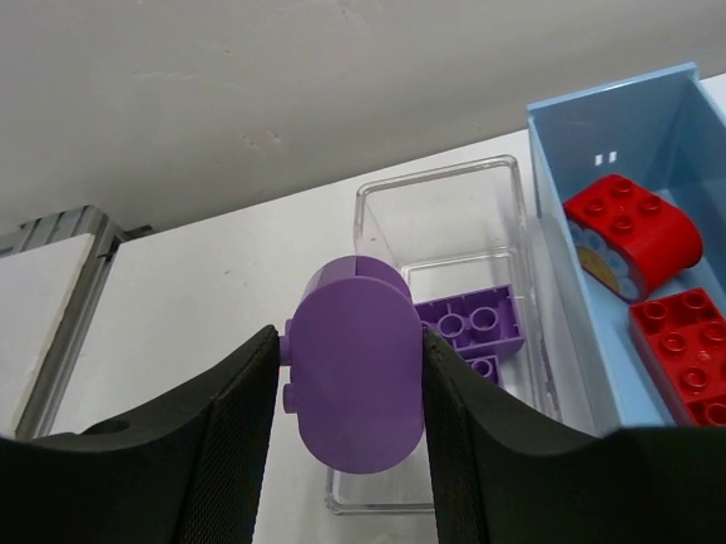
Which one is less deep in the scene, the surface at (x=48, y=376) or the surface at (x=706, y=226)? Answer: The surface at (x=706, y=226)
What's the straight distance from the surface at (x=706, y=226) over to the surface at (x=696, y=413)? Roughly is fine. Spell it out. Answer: Nine centimetres
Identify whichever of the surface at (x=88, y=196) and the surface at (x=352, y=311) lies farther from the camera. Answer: The surface at (x=88, y=196)
